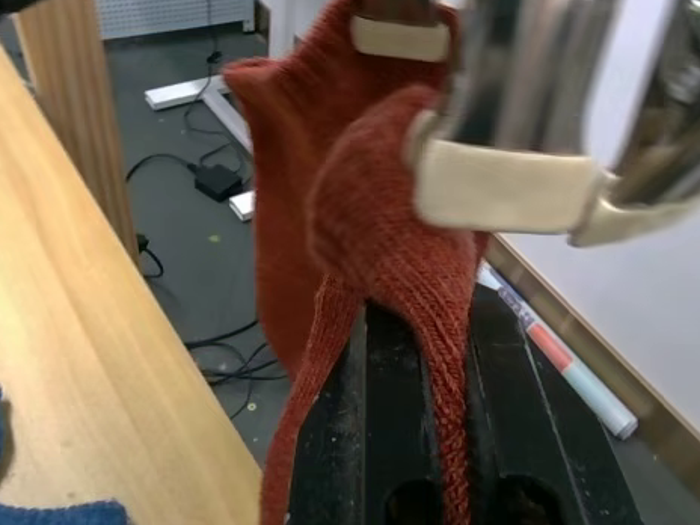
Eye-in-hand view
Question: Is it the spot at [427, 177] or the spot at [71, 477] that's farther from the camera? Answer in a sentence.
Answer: The spot at [71, 477] is further.

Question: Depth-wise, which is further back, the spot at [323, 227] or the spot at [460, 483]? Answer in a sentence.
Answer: That would be the spot at [323, 227].

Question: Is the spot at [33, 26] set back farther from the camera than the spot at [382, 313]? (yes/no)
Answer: yes

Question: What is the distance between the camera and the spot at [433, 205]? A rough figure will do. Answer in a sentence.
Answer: That's 7 centimetres.

